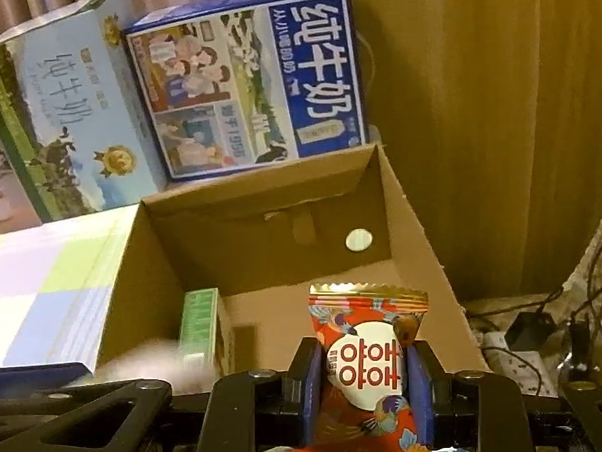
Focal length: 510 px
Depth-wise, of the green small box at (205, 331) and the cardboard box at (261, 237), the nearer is the green small box.
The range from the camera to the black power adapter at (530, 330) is 72.1 centimetres.
